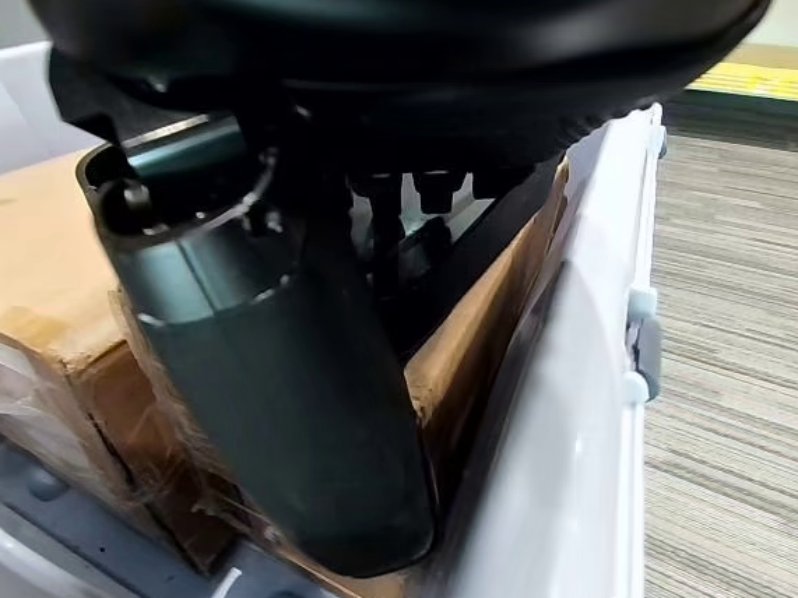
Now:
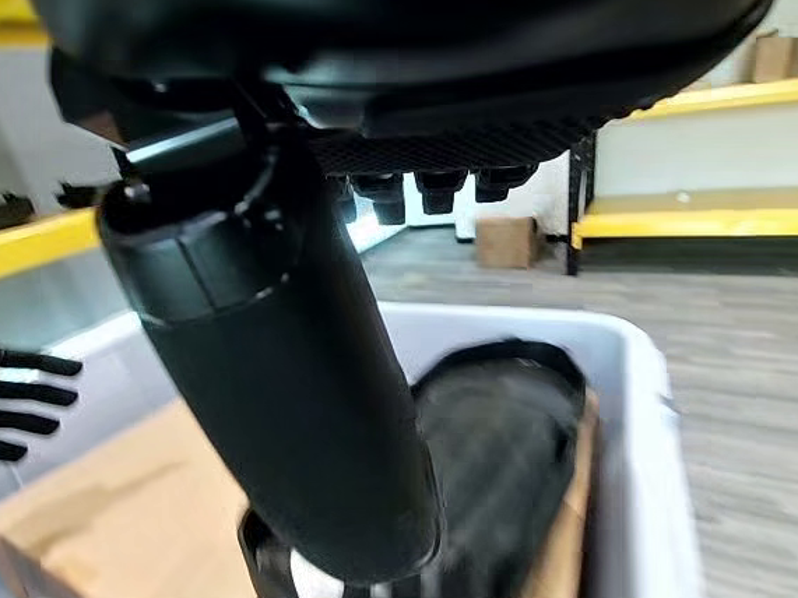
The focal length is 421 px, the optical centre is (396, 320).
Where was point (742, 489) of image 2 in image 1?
[688, 337]
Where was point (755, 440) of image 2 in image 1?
[713, 298]
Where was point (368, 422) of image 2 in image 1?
on the gripper
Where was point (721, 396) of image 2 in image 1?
[692, 256]
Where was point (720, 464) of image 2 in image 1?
[673, 315]
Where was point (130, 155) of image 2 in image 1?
on the gripper
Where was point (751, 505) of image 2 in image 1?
[692, 350]
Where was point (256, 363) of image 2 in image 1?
on the gripper
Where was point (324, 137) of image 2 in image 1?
on the gripper
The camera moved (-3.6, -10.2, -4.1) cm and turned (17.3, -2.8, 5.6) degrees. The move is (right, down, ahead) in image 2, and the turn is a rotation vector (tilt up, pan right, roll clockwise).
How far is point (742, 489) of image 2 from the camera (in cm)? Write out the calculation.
Same point in image 1: (688, 337)
Lens distortion: small
With the camera's turn undone = (688, 337) rotated by (-17.3, 2.8, -5.6) degrees = (742, 440)
Shift in y = 440 - 489 = -49 px
Pixels from centre = 440 - 320 = 120 px
Depth = (focal length × move down - pixels from centre × move ahead) / shift = (421 × (-10.2) - 120 × (-4.1)) / (-49) = (-4294.2 - (-492)) / (-49) = -3802.2 / (-49) = 77.6 cm
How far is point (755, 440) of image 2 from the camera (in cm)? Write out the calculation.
Same point in image 1: (713, 298)
Lens distortion: small
With the camera's turn undone = (713, 298) rotated by (-17.3, 2.8, -5.6) degrees = (756, 394)
Shift in y = 394 - 440 = -46 px
Pixels from centre = 394 - 320 = 74 px
Depth = (focal length × move down - pixels from centre × move ahead) / shift = (421 × (-10.2) - 74 × (-4.1)) / (-46) = (-4294.2 - (-303.4)) / (-46) = -3990.8 / (-46) = 86.8 cm
